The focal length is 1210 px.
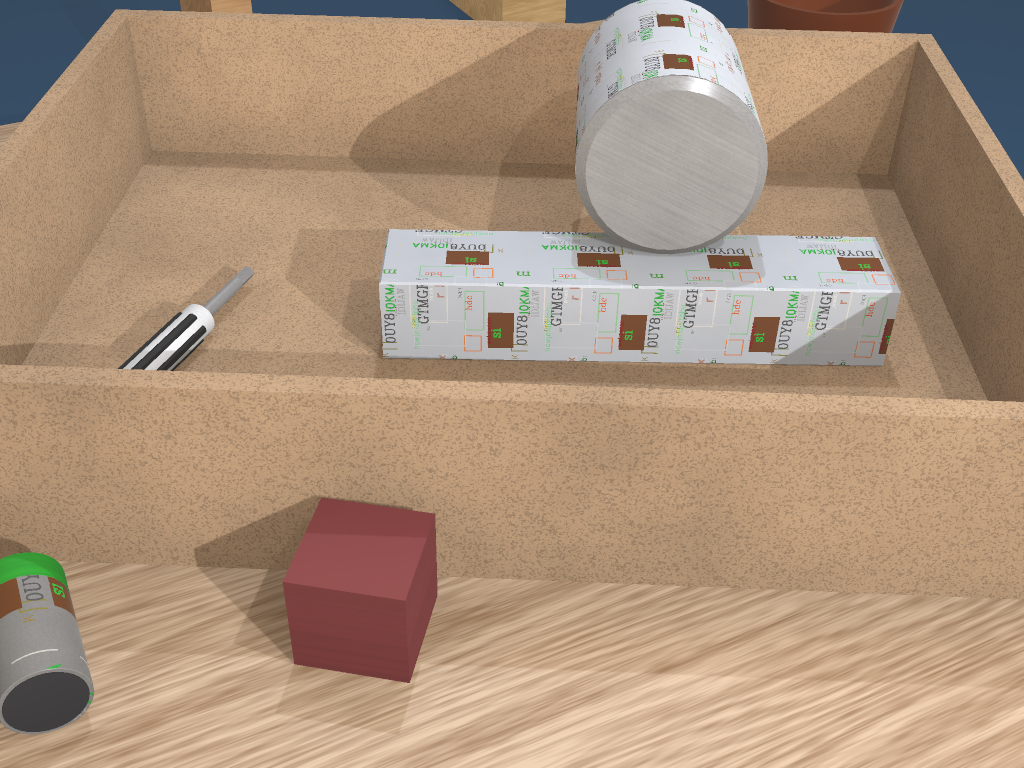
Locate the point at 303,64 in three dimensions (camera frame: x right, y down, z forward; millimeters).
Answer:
(-104, -159, 600)

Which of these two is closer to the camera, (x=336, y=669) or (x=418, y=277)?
(x=336, y=669)

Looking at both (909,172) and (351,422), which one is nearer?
(351,422)

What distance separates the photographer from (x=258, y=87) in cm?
60.8

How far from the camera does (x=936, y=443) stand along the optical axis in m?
0.356

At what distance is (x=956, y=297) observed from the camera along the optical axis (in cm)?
51.3

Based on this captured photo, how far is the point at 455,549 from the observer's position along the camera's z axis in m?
0.391

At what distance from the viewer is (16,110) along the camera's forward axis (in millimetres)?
2608

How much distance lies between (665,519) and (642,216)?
0.472ft

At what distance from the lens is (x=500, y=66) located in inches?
23.47

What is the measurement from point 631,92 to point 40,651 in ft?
0.911

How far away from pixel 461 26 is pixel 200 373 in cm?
29.0

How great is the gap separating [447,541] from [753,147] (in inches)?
7.54

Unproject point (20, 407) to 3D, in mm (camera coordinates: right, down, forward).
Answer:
(-147, 7, 361)

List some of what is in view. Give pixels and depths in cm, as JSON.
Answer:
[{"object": "can", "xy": [666, 129], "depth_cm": 45.3}, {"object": "box", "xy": [635, 299], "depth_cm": 47.1}]

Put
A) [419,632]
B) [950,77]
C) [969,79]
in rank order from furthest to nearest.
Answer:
[969,79] > [950,77] > [419,632]

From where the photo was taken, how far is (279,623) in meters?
0.381

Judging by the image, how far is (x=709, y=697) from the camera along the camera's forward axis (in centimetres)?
36.1
